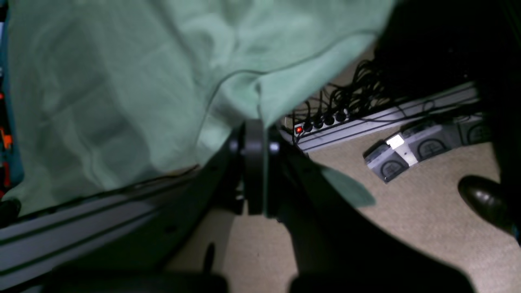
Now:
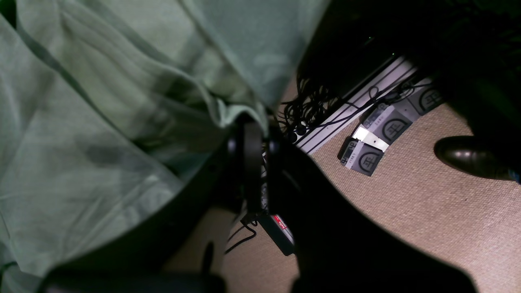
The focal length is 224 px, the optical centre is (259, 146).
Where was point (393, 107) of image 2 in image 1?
[440, 128]
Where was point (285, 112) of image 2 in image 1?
[332, 95]
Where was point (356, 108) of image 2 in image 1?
[404, 115]
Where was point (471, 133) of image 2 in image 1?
[498, 180]
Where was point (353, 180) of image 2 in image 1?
[368, 181]
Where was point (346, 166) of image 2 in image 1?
[368, 165]
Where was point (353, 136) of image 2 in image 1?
[387, 141]
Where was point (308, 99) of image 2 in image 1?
[360, 90]
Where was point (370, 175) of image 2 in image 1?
[386, 182]
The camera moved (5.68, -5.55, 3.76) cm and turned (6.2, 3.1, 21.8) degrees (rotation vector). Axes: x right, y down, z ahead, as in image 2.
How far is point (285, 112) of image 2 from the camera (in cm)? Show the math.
Match in image 1: (332, 95)
Lens distortion: small
Without the rotation = (332, 95) rotated by (-6.2, -3.1, -21.8) degrees = (299, 100)
Disparity in x = 299 − 285 = 14 px
Pixels from centre = 299 − 259 = 40 px
Depth = (focal length × move right − pixels from centre × move ahead) / disparity = (224 × 5.68 − 40 × 3.76) / 14 = (1272.32 − 150.4) / 14 = 1121.92 / 14 = 80.1 cm
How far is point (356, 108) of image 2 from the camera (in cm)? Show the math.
Match in image 1: (404, 115)
Lens distortion: small
Without the rotation = (404, 115) rotated by (-6.2, -3.1, -21.8) degrees = (369, 93)
Disparity in y = 93 − 108 = -15 px
Pixels from centre = 93 − 146 = -53 px
Depth = (focal length × move down − pixels from centre × move ahead) / disparity = (224 × (-5.55) − (-53) × 3.76) / (-15) = (-1243.2 − (-199.28)) / (-15) = -1043.92 / (-15) = 69.6 cm
